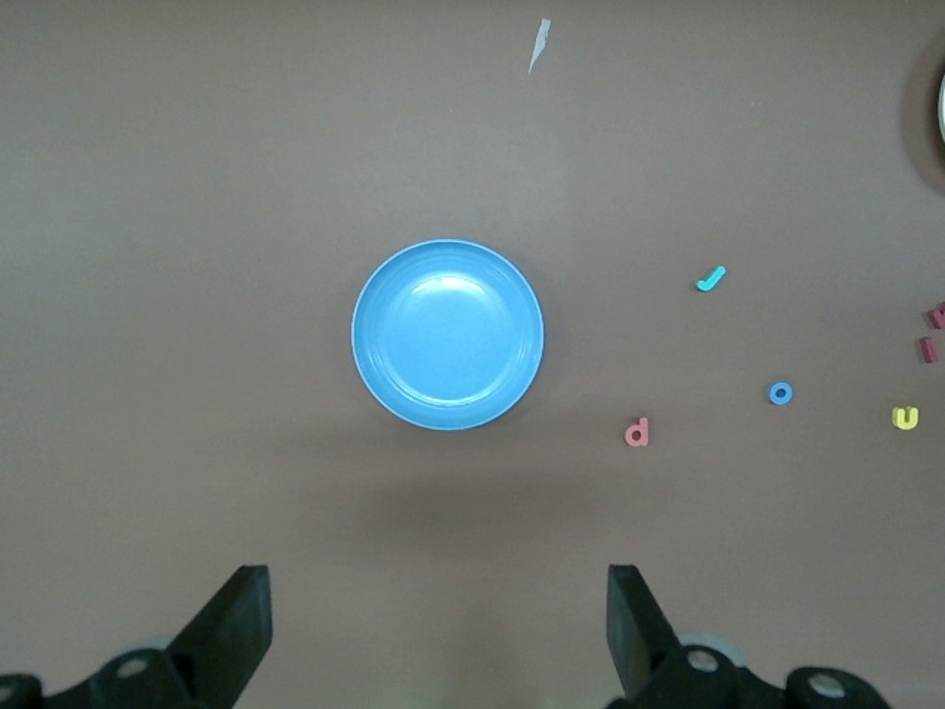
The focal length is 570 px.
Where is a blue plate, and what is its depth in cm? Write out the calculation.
Position in the image: (448, 328)
Opposite edges: (352, 334), (542, 334)
Span in pixels = 542 − 352 = 190 px
Physical span ≈ 19.7 cm
Distance = focal length × physical span ÷ span in pixels = 570 × 19.7 ÷ 190 = 59.1 cm
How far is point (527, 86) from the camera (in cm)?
57.8
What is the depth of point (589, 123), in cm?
58.3
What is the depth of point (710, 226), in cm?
59.8
